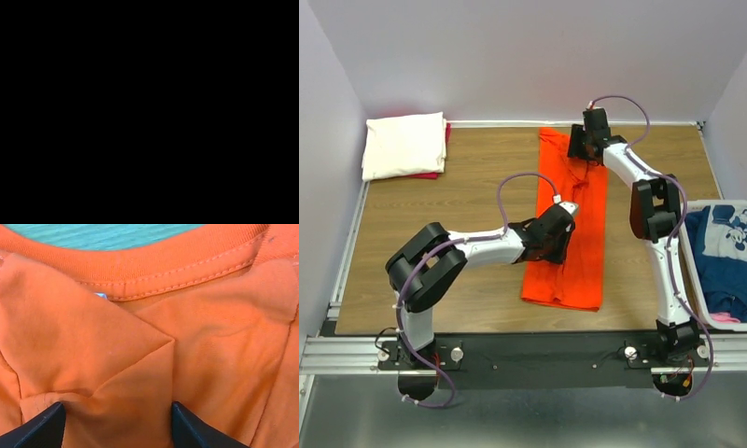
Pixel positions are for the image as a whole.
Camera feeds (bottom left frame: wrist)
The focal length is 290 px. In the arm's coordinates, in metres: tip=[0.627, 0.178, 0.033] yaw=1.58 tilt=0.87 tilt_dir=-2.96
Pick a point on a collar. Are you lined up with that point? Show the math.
Collar: at (133, 264)
Where the gripper would land if lowered straight down: (115, 408)
Gap right in the image ≈ 0.010 m
Gap up in the image ≈ 0.075 m
Image right, in the arm's axes = (cos(yaw), sin(yaw)) = (cos(1.58), sin(1.58)) = (-0.009, 1.000)
Image up, in the arm's axes = (-sin(yaw), cos(yaw)) = (-1.000, -0.009)
Move = gap right * image right + gap up * image up = 0.010 * (-0.009, 1.000) + 0.075 * (-1.000, -0.009) = (-0.075, 0.009) m
New position = tip + move = (0.627, 0.178) + (-0.075, 0.009) = (0.552, 0.187) m
Length of the move = sqrt((-0.075)^2 + 0.009^2) = 0.076 m
Lined up (within 0.02 m)? 0.076 >= 0.02, so no
